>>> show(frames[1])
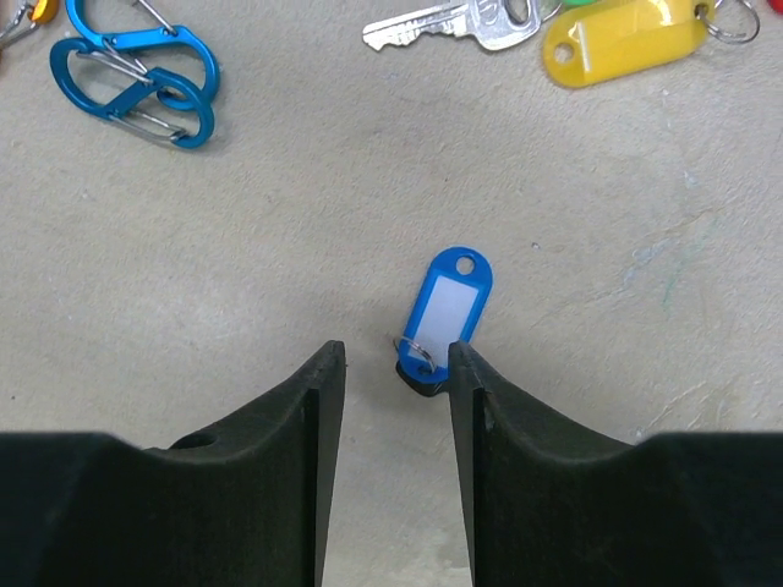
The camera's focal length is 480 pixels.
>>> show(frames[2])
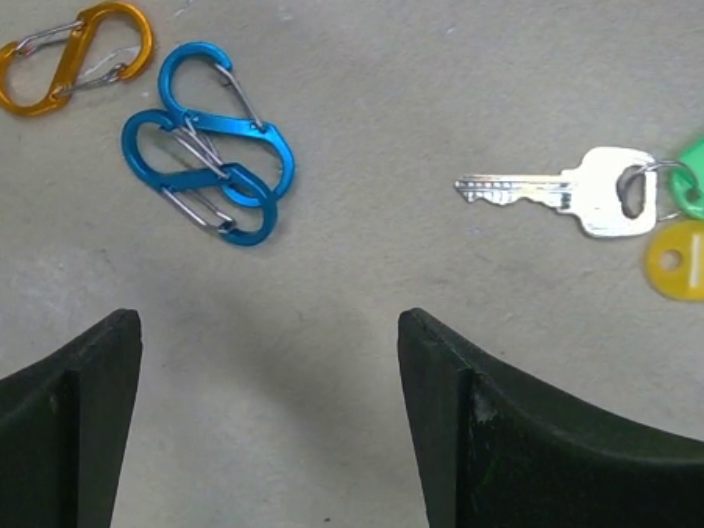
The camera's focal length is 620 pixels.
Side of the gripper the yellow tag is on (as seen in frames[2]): right
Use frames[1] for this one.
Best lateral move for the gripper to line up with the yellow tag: right.
